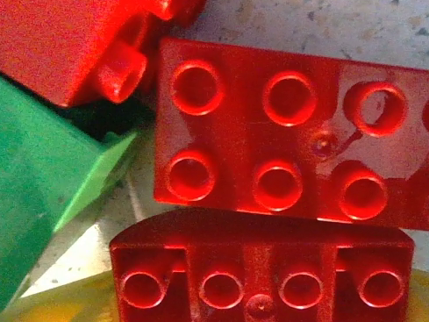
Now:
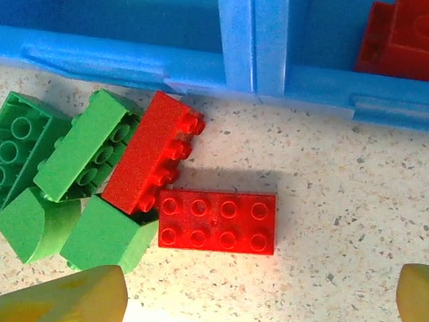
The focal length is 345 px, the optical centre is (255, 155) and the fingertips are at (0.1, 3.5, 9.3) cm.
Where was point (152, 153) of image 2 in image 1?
out of view
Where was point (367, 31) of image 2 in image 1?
out of view
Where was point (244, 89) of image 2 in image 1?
out of view
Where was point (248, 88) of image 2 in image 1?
out of view
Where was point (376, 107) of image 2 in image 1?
out of view
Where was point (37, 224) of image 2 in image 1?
out of view
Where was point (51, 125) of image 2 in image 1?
out of view
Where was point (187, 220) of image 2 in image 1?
[247, 135]
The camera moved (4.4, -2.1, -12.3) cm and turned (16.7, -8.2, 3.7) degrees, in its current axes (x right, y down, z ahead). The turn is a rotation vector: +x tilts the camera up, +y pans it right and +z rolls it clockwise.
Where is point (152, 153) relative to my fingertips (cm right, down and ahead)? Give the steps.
In image 1: out of view, so can't triangulate
Estimated depth ≈ 17.5 cm
Right of the camera = (x − centre x) × depth ÷ focal length = (152 − 255) × 17.5 ÷ 345 = -5.2 cm
Down from the camera = (y − centre y) × depth ÷ focal length = (153 − 155) × 17.5 ÷ 345 = -0.1 cm
From the fingertips = (right, down, depth) − fingertips = (-5.2, -0.1, 17.5) − (0.1, 3.5, 9.3) = (-5.3, -3.6, 8.2) cm
Would the fingertips close on that exact spot? no
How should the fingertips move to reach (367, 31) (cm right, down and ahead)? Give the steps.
In image 1: out of view, so can't triangulate
Estimated depth ≈ 16.7 cm
Right of the camera = (x − centre x) × depth ÷ focal length = (367 − 255) × 16.7 ÷ 345 = 5.4 cm
Down from the camera = (y − centre y) × depth ÷ focal length = (31 − 155) × 16.7 ÷ 345 = -6.0 cm
From the fingertips = (right, down, depth) − fingertips = (5.4, -6.0, 16.7) − (0.1, 3.5, 9.3) = (5.3, -9.5, 7.4) cm
Would the fingertips close on that exact spot? no
